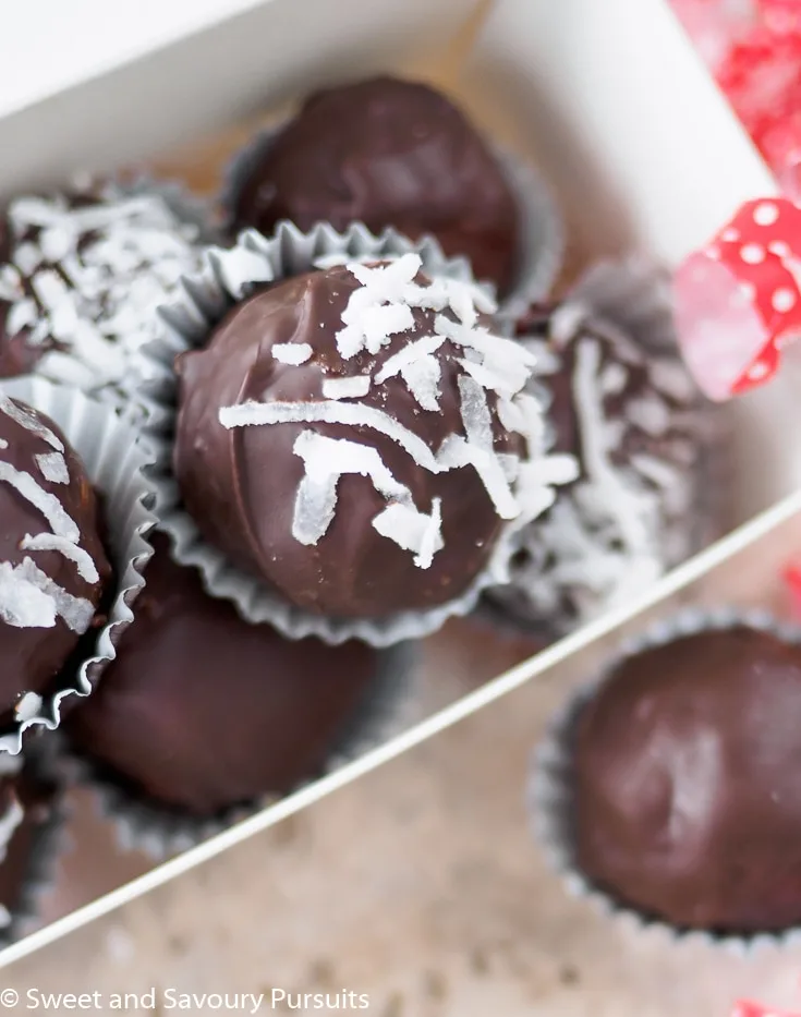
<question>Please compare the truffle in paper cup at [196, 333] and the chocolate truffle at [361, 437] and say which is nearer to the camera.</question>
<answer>chocolate truffle</answer>
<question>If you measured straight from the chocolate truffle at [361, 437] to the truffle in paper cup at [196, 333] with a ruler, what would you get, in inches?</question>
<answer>1</answer>
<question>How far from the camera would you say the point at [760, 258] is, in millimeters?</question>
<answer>162</answer>
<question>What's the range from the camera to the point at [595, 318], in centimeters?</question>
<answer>18</answer>
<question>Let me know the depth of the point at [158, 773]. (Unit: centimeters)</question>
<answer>17</answer>
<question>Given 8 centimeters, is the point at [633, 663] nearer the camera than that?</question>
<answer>no</answer>
